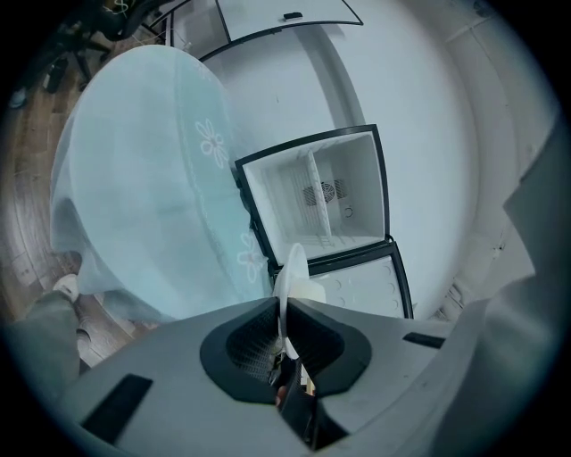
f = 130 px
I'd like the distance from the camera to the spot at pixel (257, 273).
The camera sees the spot at pixel (257, 273) at a depth of 15.7 in.

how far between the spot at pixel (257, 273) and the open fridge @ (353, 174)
The vector from the spot at pixel (257, 273) to the open fridge @ (353, 174) has a length of 21.1 in.

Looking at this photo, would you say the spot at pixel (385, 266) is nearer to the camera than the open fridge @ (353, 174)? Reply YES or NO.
YES

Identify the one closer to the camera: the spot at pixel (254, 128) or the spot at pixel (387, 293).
Measured from the camera, the closer of the spot at pixel (254, 128) and the spot at pixel (387, 293) is the spot at pixel (387, 293).

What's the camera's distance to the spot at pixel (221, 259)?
The spot at pixel (221, 259) appears at a camera distance of 10.3 in.

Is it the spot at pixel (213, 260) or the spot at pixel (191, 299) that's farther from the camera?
Out of the spot at pixel (213, 260) and the spot at pixel (191, 299), the one further from the camera is the spot at pixel (213, 260).

